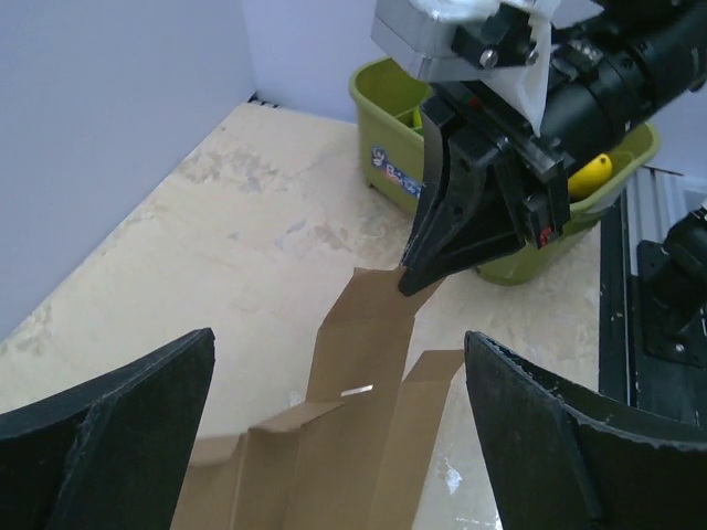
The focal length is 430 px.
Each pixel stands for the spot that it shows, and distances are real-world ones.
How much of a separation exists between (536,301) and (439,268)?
14.58 inches

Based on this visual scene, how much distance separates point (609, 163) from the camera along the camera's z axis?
1.839 ft

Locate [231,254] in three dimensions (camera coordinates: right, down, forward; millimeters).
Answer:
(-186, -20, 620)

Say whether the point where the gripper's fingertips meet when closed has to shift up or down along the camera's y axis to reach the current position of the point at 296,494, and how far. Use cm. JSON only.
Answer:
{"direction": "down", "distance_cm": 13.5}

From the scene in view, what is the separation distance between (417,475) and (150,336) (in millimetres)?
360

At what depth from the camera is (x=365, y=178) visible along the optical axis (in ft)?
2.397

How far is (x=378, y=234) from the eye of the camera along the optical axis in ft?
2.134

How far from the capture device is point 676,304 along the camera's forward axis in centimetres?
54.4

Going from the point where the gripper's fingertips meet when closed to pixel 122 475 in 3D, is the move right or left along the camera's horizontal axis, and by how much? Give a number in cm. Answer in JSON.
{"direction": "left", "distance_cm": 4.2}

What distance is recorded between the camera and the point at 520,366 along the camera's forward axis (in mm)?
107

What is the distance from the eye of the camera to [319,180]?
0.725m

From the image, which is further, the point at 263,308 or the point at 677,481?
the point at 263,308

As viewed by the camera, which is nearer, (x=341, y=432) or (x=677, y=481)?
(x=677, y=481)

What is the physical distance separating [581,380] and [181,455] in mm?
506

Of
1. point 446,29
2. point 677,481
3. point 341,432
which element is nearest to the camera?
point 677,481

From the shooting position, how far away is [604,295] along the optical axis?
0.588 meters

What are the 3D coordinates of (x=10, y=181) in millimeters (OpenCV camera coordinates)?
(-402, -100, 488)

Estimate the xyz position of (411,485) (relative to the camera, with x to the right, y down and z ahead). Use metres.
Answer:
(0.046, 0.198, 0.391)

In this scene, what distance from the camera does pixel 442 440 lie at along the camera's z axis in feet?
1.515

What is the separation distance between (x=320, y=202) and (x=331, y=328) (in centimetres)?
44.6

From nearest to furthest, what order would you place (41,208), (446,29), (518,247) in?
(446,29), (518,247), (41,208)

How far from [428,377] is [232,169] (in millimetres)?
548

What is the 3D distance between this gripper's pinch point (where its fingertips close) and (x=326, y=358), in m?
0.133

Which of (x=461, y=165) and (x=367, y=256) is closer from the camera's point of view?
(x=461, y=165)

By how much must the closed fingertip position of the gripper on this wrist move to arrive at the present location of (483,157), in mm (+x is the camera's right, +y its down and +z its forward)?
(60, -72, 34)

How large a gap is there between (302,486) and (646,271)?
1.831ft

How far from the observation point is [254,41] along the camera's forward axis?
83.9 cm
